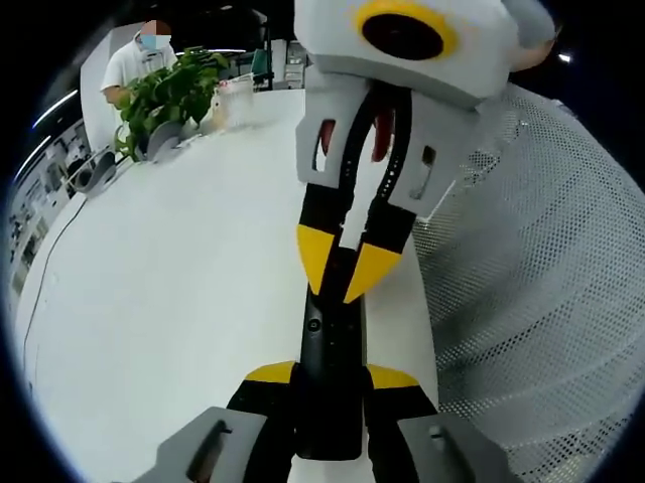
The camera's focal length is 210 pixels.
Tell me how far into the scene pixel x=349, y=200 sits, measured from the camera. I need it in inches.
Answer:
4.2in, roughly.
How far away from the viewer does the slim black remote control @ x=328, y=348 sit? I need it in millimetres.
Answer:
It's roughly 127mm from the lens.
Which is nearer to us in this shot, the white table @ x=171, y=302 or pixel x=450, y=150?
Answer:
Pixel x=450, y=150 is closer to the camera.
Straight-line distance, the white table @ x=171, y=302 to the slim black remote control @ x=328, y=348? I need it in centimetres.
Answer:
It's about 13.7cm.
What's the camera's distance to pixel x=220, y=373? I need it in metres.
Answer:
Estimated at 0.114m.
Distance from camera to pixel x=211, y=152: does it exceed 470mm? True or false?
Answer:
False.
